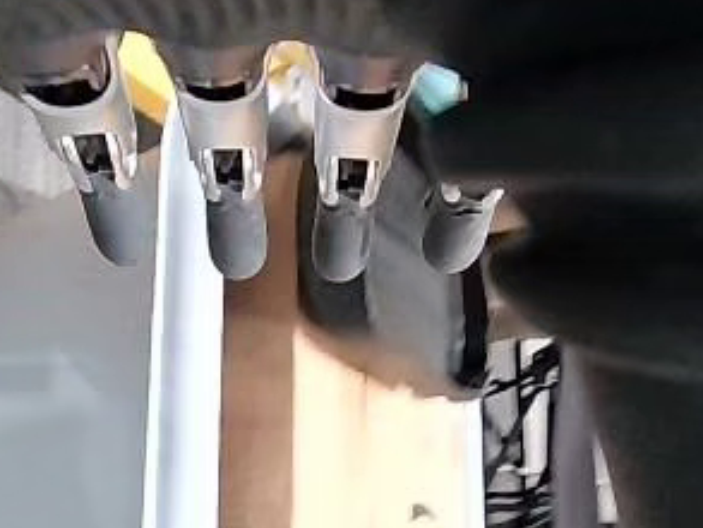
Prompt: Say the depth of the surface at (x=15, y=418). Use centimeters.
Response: Approximately 40 centimeters

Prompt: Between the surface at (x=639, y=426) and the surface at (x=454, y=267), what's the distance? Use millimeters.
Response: Approximately 105 millimeters

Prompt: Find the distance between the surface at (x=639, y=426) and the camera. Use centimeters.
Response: Approximately 6 centimeters

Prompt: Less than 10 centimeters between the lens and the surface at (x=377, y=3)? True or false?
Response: True

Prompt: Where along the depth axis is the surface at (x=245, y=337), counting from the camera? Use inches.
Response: Approximately 15 inches

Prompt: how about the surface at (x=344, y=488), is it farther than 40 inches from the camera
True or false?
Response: False

